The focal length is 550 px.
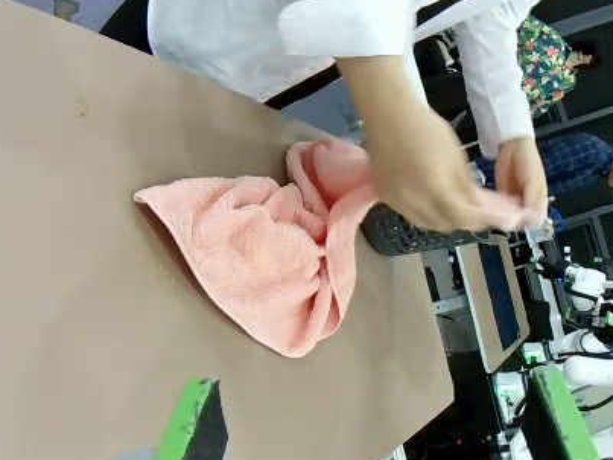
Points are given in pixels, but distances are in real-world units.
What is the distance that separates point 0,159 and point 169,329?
240 mm

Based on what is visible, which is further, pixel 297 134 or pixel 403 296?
pixel 403 296

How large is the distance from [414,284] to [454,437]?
1.230 metres

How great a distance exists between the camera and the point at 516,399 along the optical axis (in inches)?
80.48

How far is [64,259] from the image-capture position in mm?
464

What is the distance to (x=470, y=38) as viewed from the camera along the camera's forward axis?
33.90 inches

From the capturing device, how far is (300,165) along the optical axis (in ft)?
2.824

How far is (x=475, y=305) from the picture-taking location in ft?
6.737

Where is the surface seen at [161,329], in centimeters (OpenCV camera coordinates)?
(-14.8, 10.0, 54.3)

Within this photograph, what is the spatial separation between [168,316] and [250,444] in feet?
0.588

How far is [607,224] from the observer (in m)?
3.831

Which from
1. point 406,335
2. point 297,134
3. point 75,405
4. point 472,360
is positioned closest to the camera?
point 75,405

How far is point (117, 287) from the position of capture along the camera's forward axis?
510mm

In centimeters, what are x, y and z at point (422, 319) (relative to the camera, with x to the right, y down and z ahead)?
(25.3, 19.7, 118.9)

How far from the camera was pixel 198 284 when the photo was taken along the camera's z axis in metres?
0.616

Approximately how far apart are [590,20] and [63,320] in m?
4.218

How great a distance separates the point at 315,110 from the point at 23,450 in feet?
9.280

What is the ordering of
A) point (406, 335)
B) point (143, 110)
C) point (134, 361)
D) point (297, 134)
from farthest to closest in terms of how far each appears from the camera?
point (406, 335)
point (297, 134)
point (143, 110)
point (134, 361)

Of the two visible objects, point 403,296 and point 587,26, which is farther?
point 587,26

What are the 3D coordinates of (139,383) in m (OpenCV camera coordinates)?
(-0.162, 0.143, 0.497)

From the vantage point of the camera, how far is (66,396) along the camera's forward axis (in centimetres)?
42.2

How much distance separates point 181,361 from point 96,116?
0.267 m
